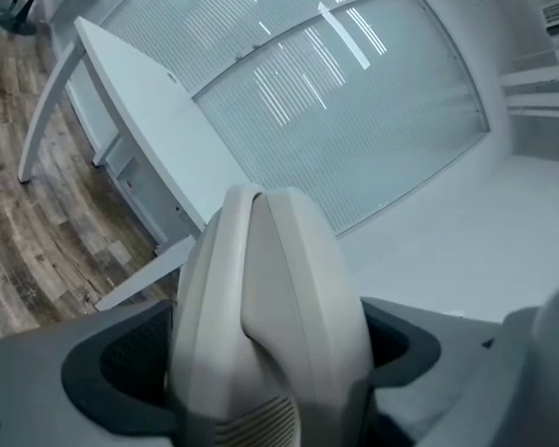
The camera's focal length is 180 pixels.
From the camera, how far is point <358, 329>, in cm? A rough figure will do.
7 centimeters
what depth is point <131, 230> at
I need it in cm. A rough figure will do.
89 centimeters
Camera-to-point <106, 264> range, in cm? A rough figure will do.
66 centimeters
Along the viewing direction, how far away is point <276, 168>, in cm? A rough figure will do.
89 centimeters
